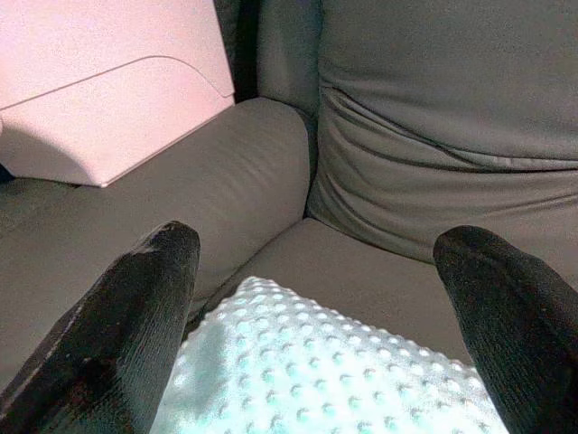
the surface at (x=360, y=179) → the surface at (x=380, y=409) length (inches): 13.0
the surface at (x=466, y=318) distance from viewpoint (inches): 3.5
est. distance the surface at (x=466, y=318) to the surface at (x=272, y=62) (inches): 25.8
measured depth of the surface at (x=360, y=179) (inches): 21.2
the surface at (x=286, y=404) distance to camera (inches): 11.3
